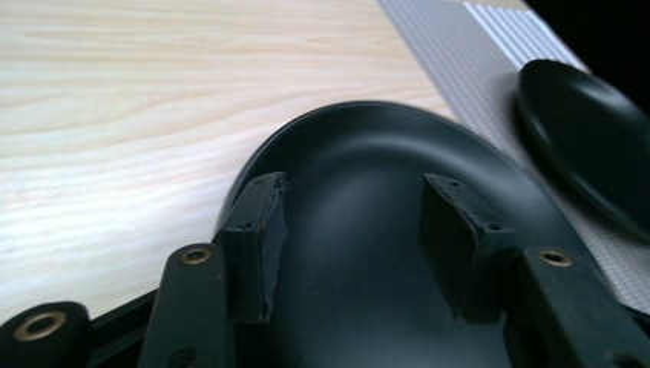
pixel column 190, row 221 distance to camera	6.5 inches
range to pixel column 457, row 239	3.3 inches
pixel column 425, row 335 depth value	6.5 inches
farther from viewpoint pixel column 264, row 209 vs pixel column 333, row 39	Pixel column 333, row 39
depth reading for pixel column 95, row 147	6.6 inches
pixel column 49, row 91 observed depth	6.9 inches
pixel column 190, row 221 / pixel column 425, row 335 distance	5.1 inches
